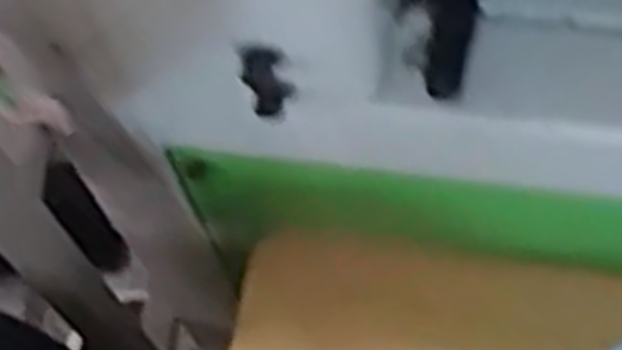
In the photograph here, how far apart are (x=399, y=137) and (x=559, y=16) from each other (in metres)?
0.078

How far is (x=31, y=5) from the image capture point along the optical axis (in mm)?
450

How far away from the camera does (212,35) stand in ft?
1.514

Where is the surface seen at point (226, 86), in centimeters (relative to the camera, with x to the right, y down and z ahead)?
(-3.2, -3.4, 48.8)

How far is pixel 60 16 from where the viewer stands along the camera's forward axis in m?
0.455

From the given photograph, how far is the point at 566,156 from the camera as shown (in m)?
0.474

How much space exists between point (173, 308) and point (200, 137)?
0.809 ft

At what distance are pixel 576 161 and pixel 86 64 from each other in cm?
19.0

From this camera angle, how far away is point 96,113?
51.5cm

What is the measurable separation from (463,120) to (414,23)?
4.7cm

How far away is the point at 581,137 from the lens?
46.9 centimetres

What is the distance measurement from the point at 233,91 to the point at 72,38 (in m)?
0.063

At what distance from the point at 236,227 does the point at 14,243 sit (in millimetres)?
110

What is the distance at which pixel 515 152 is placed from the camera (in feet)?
1.566

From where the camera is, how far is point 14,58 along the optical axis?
0.477m

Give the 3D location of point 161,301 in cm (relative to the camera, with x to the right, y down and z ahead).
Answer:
(-8.7, 7.4, 74.0)

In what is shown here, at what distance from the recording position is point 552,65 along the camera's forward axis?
48.4 centimetres

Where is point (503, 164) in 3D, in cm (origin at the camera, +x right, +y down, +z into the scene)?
(7.4, -0.4, 48.3)
